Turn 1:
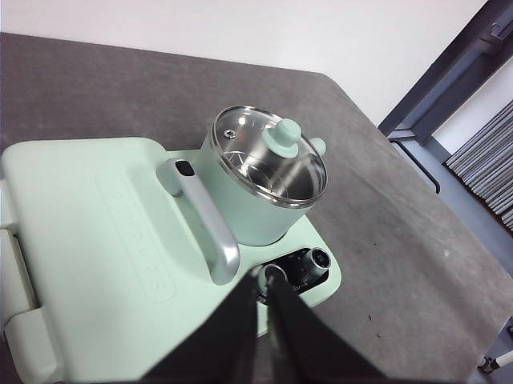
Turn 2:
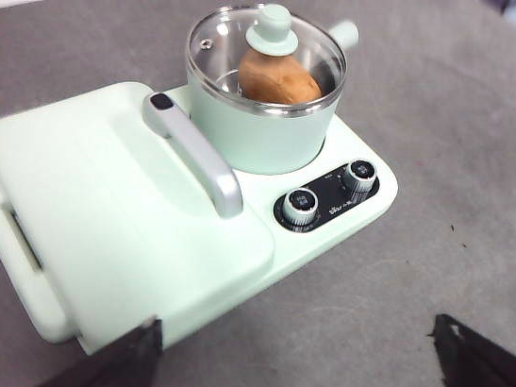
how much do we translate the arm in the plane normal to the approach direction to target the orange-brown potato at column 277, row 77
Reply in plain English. Aligning the claw with the orange-brown potato at column 277, row 77 in the gripper frame takes 2.1 centimetres left and 6.1 centimetres up.
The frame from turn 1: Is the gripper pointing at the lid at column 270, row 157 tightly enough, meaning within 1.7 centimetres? no
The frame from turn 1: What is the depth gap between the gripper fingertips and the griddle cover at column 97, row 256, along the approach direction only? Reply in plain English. In the gripper's forward direction, the gap from the tips to the griddle cover at column 97, row 256 measures 16.6 centimetres.
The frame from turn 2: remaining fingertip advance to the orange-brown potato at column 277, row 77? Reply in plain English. The remaining forward travel before the fingers are even with the orange-brown potato at column 277, row 77 is 33.7 centimetres.
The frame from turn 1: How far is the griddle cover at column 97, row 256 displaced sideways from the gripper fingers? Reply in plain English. Lining my fingers up with the griddle cover at column 97, row 256 takes a sideways move of 14.1 centimetres left.
